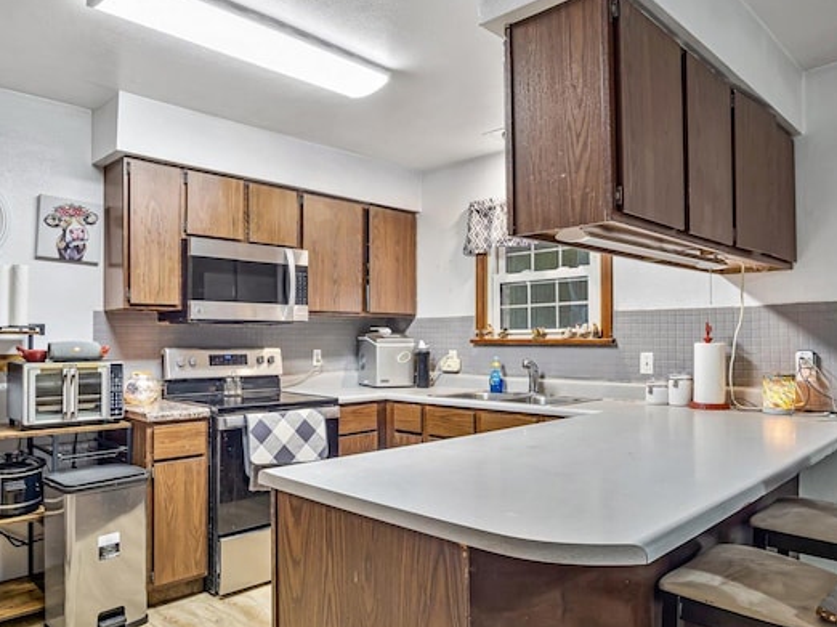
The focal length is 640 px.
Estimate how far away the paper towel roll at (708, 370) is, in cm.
282.4
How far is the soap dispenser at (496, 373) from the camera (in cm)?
394.3
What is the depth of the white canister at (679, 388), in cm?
295.9
